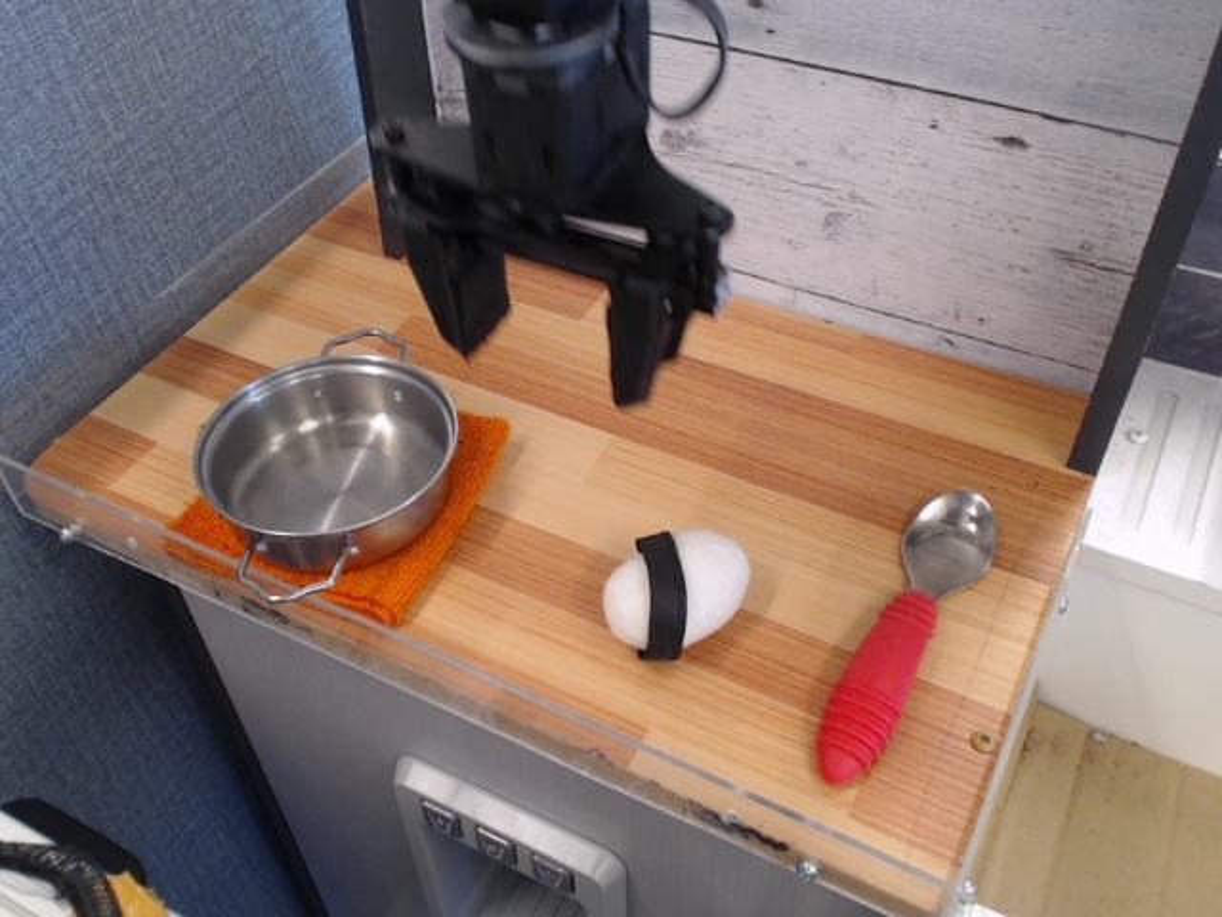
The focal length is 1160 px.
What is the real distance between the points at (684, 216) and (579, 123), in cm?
3.4
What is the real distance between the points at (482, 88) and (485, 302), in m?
0.087
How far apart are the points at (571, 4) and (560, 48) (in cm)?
0.9
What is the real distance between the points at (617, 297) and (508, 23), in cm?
7.3
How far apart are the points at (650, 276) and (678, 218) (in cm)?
1.7
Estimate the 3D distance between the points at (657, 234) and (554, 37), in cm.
5.5
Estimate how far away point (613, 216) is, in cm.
28.6
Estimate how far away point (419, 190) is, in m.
0.315
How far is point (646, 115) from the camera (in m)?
0.310
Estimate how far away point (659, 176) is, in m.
0.296
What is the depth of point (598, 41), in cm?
25.5
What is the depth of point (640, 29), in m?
0.288
